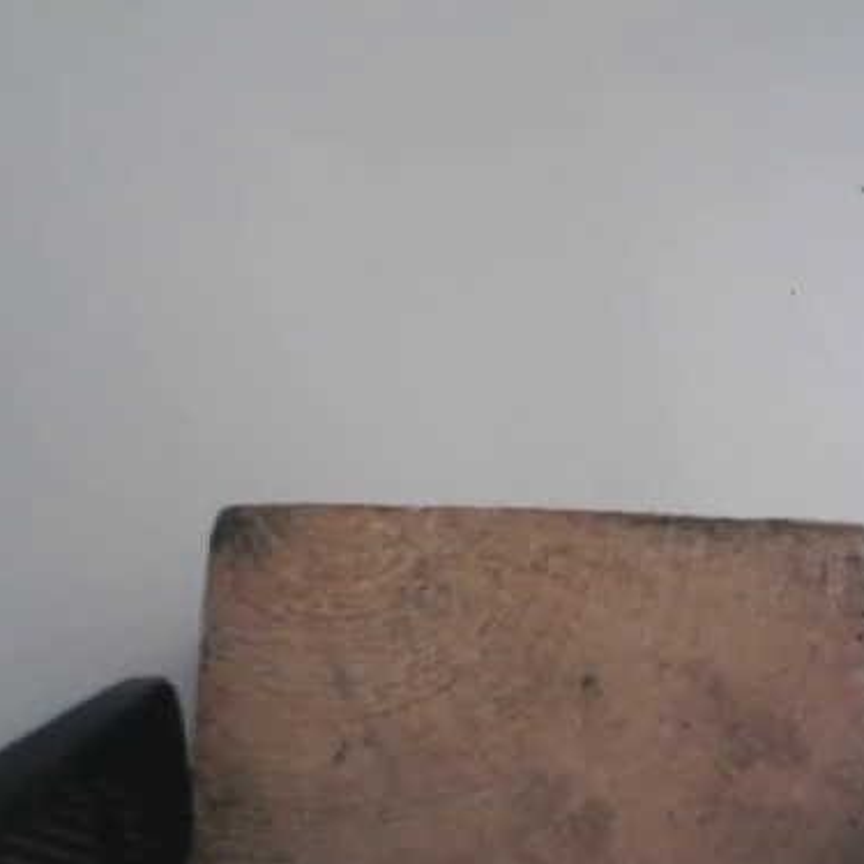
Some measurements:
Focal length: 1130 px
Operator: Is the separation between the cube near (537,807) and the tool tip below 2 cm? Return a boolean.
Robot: True
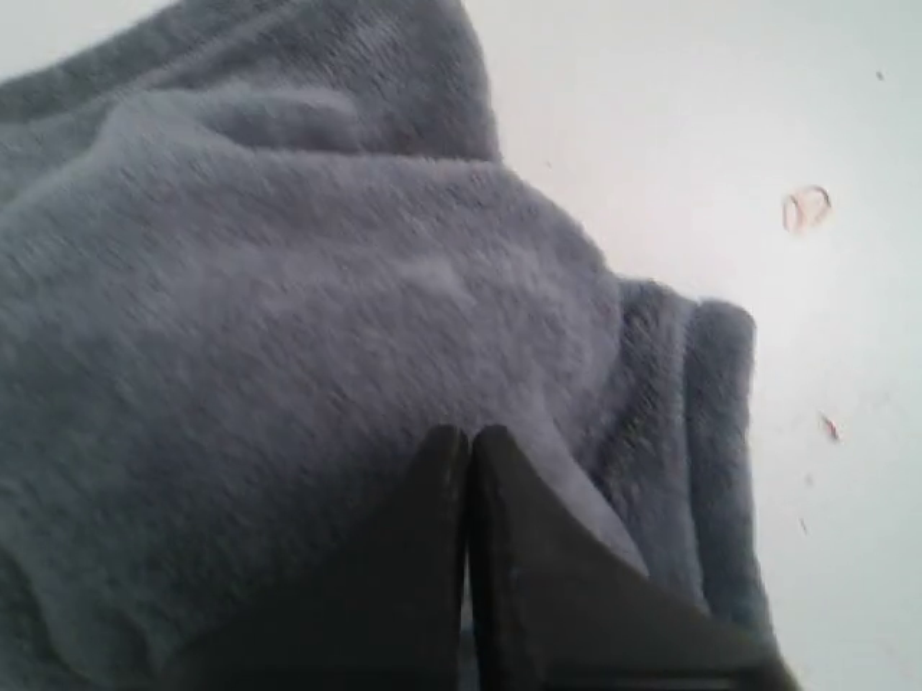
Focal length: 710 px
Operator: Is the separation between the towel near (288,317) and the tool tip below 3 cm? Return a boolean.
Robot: False
